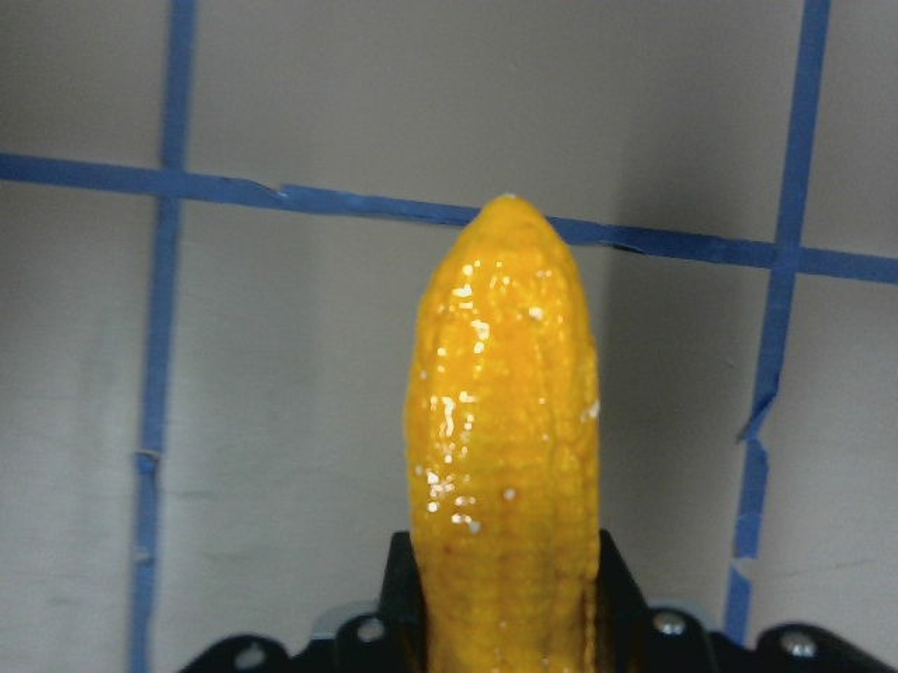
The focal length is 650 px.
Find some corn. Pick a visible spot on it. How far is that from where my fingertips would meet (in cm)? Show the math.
Where the fingertips would meet: at (501, 575), depth ~ 16.0 cm
Corn: at (503, 379), depth ~ 11.7 cm
Forward = object depth - fingertip depth = 11.7 - 16.0 = -4.3 cm
Right of the fingertips ~ -0.3 cm
Down from the fingertips ~ -5.2 cm
Total distance = sqrt(forward**2 + right**2 + down**2) = sqrt((-4.3)**2 + (-0.3)**2 + (-5.2)**2) = 6.8 cm
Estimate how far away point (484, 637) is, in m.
0.12
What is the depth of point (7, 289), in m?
0.24
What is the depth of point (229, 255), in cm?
24.2
